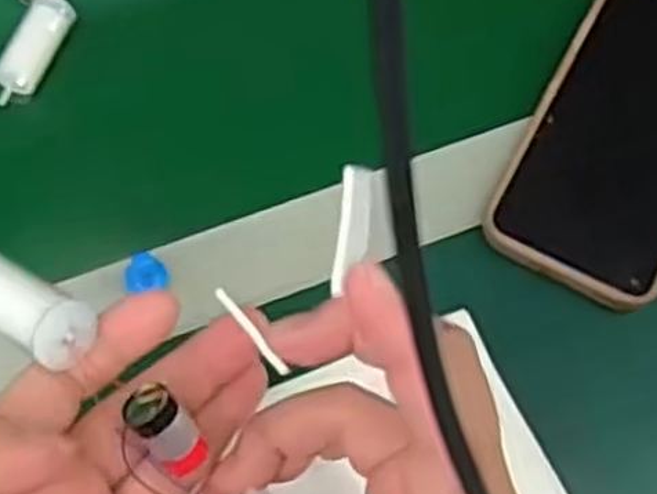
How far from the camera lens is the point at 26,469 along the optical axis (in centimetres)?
23.8

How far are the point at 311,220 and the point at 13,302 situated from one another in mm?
151

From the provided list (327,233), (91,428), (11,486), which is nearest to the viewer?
(11,486)

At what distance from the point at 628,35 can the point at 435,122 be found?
98 millimetres

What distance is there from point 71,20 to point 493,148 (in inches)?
8.18

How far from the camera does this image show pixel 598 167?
43.2 cm

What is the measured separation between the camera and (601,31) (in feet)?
1.511

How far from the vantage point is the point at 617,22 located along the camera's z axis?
1.514 feet

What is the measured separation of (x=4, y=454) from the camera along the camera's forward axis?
0.235m

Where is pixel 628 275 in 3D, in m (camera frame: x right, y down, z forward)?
(0.122, 0.011, 0.410)

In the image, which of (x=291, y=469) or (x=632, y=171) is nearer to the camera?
(x=291, y=469)

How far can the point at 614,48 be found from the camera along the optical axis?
0.455m

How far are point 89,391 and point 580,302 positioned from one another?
215 mm

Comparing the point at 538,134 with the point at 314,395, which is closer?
the point at 314,395

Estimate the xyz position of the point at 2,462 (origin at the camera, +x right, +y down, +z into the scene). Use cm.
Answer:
(-7.9, 5.2, 23.5)

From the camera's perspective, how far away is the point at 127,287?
1.307ft

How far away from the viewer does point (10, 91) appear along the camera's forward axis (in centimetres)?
44.0

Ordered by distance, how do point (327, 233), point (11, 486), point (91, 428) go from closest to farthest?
1. point (11, 486)
2. point (91, 428)
3. point (327, 233)

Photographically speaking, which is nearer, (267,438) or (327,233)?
(267,438)

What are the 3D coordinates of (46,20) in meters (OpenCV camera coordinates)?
(-0.134, -0.108, 0.449)

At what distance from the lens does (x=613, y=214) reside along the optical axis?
0.423 meters

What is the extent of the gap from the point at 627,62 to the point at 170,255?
0.739 ft

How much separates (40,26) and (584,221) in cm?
26.2
